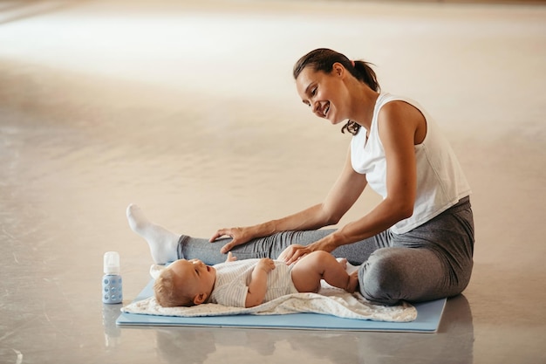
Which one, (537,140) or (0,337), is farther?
(537,140)

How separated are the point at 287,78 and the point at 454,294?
7.19 m

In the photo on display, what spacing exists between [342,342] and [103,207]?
2757mm

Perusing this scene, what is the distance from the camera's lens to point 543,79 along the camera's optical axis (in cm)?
1125

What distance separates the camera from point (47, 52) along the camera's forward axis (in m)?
13.3

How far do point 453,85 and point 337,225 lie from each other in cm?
507

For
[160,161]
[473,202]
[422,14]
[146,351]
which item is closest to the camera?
[146,351]

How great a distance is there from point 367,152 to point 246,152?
141 inches

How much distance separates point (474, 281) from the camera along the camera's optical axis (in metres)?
5.16

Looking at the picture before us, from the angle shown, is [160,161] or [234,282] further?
[160,161]

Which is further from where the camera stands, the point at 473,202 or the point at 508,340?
the point at 473,202

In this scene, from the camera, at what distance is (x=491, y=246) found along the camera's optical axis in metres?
5.80

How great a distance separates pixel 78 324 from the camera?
14.7 ft

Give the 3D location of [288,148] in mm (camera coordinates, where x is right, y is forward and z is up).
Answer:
(92, 8503, 201)

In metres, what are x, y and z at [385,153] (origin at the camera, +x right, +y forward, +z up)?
(0.37, 4.61, 0.09)

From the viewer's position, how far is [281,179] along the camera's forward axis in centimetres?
746

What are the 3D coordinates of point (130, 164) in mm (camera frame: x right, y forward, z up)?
(-805, 7925, 98)

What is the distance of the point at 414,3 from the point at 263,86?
9.53 metres

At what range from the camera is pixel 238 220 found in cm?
639

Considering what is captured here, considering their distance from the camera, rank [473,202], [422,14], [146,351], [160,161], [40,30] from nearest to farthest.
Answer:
1. [146,351]
2. [473,202]
3. [160,161]
4. [40,30]
5. [422,14]

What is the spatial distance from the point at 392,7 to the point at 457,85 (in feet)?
27.9

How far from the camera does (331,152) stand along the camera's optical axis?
8.41 metres

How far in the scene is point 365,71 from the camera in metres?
4.77
